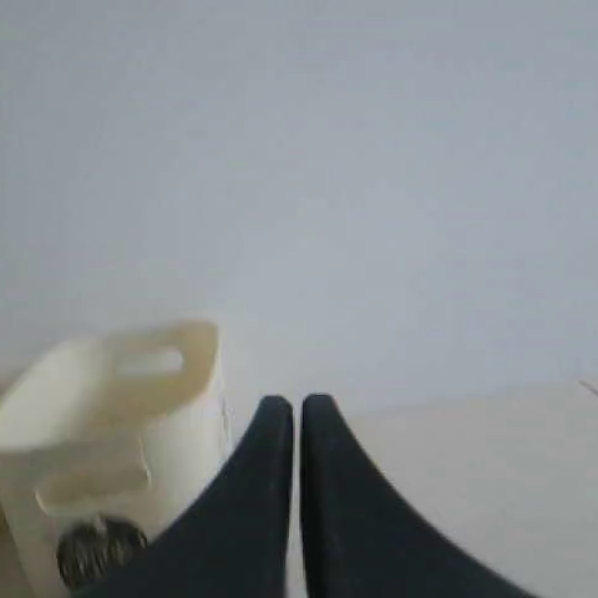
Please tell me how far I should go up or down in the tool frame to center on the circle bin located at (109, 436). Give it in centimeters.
18.6 cm down.
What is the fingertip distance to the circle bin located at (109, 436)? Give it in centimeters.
About 34.9 cm.
